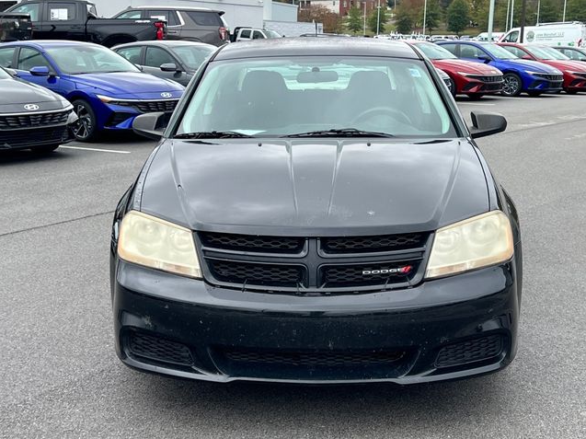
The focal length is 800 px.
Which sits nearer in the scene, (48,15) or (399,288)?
(399,288)

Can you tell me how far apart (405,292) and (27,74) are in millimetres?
11116

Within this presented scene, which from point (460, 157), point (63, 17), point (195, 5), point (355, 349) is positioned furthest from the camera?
point (195, 5)

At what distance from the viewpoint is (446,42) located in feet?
76.4

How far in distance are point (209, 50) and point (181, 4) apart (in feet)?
95.8

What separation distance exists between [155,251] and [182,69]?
1227cm

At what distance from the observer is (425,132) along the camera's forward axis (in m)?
4.25

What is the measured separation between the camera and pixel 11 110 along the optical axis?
31.2ft

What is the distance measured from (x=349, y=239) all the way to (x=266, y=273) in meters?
0.34

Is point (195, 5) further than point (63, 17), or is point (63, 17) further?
point (195, 5)

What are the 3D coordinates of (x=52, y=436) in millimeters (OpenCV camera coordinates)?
(-929, 840, 3098)

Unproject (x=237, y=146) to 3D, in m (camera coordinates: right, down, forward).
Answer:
(-0.27, -0.36, 3.94)

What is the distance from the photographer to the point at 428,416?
3255 mm

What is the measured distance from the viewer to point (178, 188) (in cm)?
341

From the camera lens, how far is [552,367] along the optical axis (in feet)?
12.3

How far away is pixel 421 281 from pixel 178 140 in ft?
5.54

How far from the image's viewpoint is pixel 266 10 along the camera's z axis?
186ft

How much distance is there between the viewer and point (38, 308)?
459cm

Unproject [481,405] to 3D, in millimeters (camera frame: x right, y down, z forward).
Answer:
(789, 778, 3352)

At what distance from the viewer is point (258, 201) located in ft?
10.6

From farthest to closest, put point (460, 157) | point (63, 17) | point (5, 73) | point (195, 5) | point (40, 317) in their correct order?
point (195, 5), point (63, 17), point (5, 73), point (40, 317), point (460, 157)

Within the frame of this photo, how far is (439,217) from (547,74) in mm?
21371

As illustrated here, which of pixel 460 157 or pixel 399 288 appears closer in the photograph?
pixel 399 288
